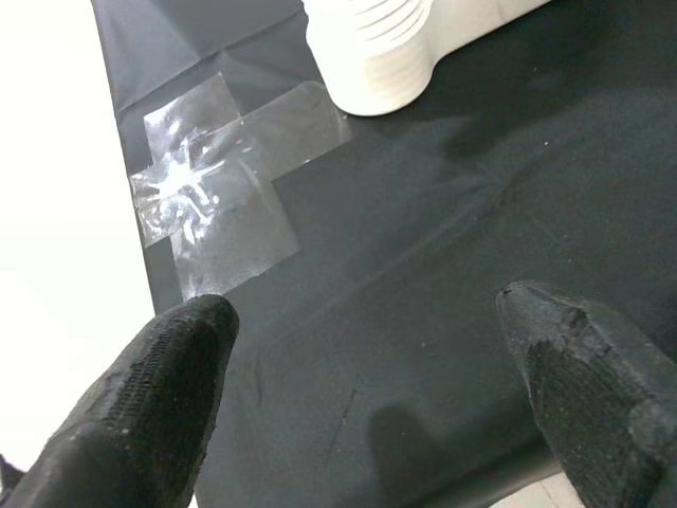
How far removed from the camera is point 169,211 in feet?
0.806

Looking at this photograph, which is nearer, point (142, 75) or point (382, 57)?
point (382, 57)

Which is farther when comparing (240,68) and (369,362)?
(240,68)

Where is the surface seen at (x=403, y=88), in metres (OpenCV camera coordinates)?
(0.032, -0.085, 0.215)

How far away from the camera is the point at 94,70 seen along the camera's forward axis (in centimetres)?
34.0

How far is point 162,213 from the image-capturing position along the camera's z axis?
0.247 meters

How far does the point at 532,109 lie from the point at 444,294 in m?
0.102

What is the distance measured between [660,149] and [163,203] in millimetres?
249

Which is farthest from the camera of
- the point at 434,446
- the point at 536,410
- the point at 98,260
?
the point at 98,260

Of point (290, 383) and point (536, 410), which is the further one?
point (290, 383)

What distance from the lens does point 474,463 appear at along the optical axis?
15.3 cm

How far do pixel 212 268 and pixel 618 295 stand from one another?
180 mm

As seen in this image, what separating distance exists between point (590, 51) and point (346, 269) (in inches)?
6.36

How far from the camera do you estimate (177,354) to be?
72 mm

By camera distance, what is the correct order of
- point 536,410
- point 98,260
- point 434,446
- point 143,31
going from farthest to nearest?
point 143,31 → point 98,260 → point 434,446 → point 536,410

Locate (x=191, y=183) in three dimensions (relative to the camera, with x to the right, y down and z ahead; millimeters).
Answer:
(-86, -43, 249)

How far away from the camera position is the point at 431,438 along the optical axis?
0.522ft

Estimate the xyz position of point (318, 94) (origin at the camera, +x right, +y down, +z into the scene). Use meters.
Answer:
(-0.013, -0.095, 0.251)

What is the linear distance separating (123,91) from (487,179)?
10.54 inches

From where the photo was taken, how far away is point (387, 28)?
0.622 feet

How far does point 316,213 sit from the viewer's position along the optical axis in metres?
0.215

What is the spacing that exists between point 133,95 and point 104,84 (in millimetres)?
44

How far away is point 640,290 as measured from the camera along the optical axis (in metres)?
0.160
